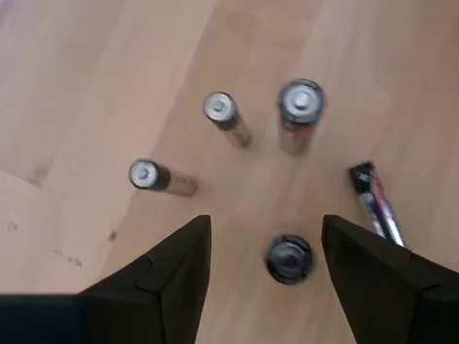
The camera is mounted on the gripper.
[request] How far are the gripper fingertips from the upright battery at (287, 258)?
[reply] Approx. 0.9 inches
